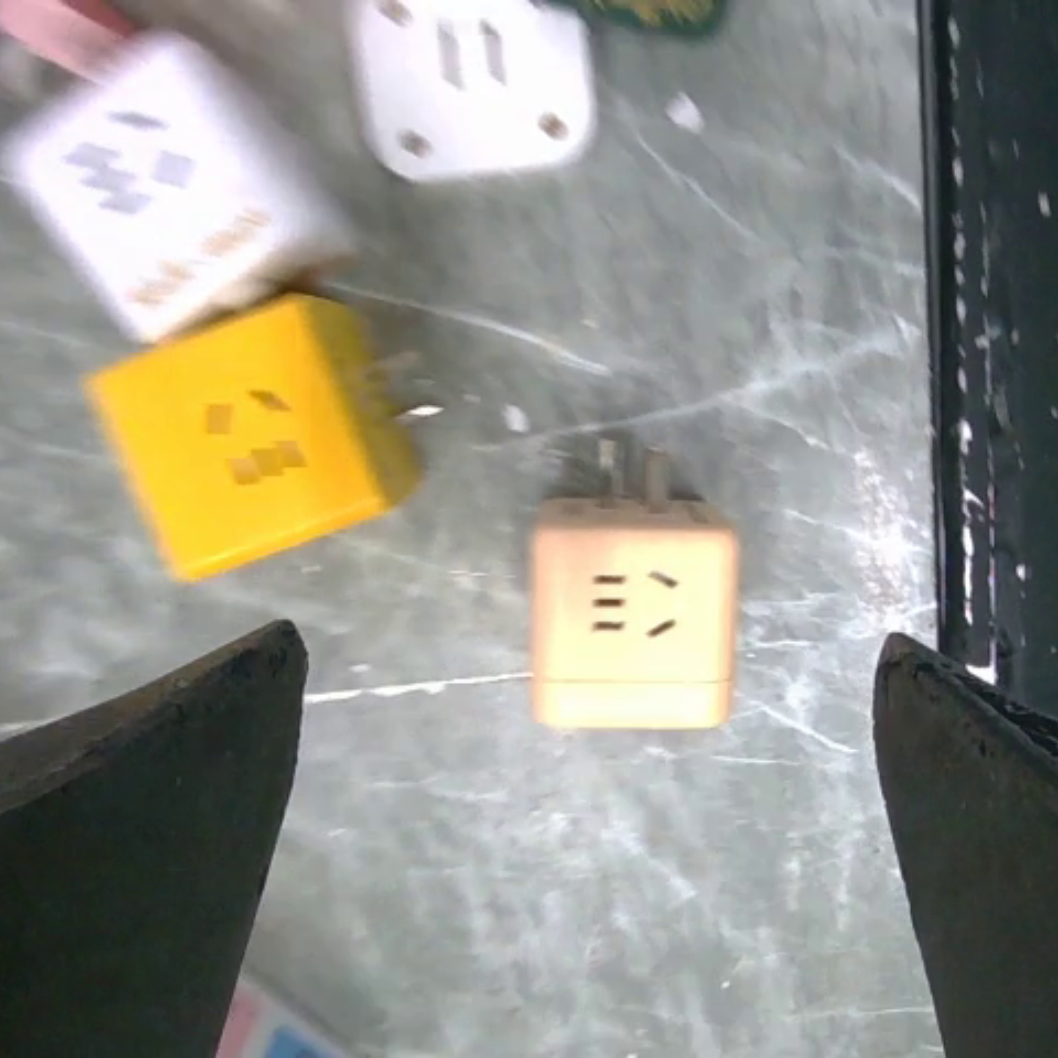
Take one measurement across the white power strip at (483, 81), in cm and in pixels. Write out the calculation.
Real size ≈ 6.6 cm
Edge pixels: (360, 95), (592, 69)
Size in the image = √((592 − 360)² + (95 − 69)²) = 233 px
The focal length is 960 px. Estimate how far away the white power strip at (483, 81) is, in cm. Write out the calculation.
Distance from the camera = focal length × real size ÷ size in the image = 960 × 6.6 ÷ 233 = 27.2 cm
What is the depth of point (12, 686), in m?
0.309
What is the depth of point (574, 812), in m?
0.327
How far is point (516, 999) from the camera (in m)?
0.339
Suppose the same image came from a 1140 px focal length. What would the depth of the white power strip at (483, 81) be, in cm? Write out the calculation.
Distance from the camera = focal length × real size ÷ size in the image = 1140 × 6.6 ÷ 233 = 32.3 cm
